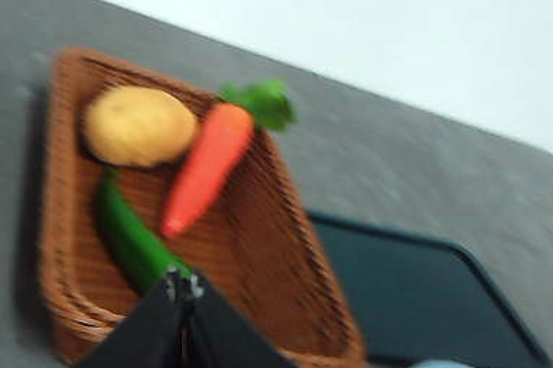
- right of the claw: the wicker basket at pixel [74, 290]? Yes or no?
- No.
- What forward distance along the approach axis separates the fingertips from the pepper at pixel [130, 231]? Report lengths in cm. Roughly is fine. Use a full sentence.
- Ignoring sideways offset, the pepper at pixel [130, 231] is ahead of the fingertips along the tool axis by 26 cm.
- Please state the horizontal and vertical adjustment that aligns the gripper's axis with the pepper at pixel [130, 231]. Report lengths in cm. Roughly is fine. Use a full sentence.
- The alignment correction needed for the pepper at pixel [130, 231] in the gripper's frame is 3 cm to the left and 12 cm down.
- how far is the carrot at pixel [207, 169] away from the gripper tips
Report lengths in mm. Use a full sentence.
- Measured from the fingertips, the carrot at pixel [207, 169] is 360 mm away.
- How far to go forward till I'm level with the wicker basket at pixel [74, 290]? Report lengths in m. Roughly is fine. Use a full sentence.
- Ignoring sideways offset, the wicker basket at pixel [74, 290] is ahead of the fingertips along the tool axis by 0.17 m.
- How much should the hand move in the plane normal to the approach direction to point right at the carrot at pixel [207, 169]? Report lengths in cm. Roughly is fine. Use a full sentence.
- To line the gripper up with the carrot at pixel [207, 169] in its own frame, it should move 2 cm to the right and 10 cm down.
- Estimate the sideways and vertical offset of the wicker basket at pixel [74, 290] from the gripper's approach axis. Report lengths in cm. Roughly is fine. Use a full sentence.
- To center the wicker basket at pixel [74, 290] on the tool axis, the gripper moves 5 cm to the left and 10 cm down.
